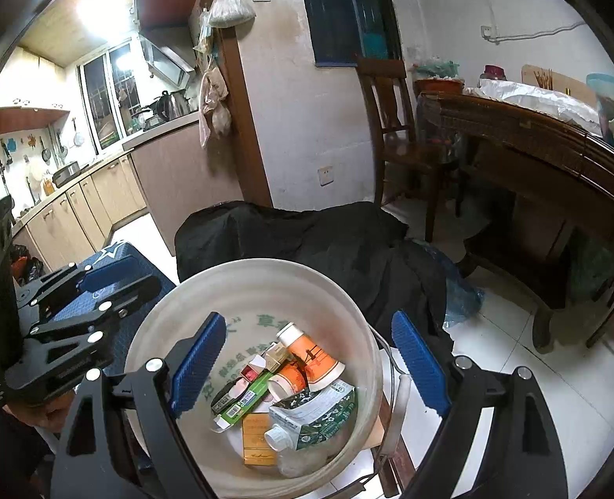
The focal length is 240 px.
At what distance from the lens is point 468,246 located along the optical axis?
781mm

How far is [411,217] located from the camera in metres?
1.320

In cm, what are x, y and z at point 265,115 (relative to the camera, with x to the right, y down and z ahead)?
(-17.6, -56.2, 88.0)

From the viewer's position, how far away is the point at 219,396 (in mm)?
295

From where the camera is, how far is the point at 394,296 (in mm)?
700

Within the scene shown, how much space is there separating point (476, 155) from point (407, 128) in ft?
3.008

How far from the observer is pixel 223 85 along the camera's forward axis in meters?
0.763

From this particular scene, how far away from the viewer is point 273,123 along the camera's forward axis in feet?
3.007

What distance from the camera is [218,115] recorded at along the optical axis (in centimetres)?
83.0

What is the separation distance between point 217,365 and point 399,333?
31.1cm

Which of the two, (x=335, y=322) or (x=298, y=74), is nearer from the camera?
(x=335, y=322)

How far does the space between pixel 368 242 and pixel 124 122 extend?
3138 millimetres

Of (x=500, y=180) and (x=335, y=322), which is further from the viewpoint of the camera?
(x=500, y=180)

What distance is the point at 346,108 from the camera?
3.465 ft

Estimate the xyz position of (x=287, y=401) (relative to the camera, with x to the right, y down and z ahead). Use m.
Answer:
(-0.023, 0.173, 0.231)

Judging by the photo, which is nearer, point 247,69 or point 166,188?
point 247,69

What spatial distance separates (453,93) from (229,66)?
81.3 cm

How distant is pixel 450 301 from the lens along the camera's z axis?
0.717 metres

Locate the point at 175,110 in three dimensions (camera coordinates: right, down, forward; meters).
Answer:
(-0.801, -0.849, 1.114)

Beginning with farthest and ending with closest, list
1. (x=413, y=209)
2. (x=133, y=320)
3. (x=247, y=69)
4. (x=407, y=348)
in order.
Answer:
1. (x=413, y=209)
2. (x=247, y=69)
3. (x=133, y=320)
4. (x=407, y=348)

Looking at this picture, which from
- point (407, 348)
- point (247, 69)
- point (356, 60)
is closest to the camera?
point (407, 348)

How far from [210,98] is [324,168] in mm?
649

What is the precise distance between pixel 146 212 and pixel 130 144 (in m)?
1.739
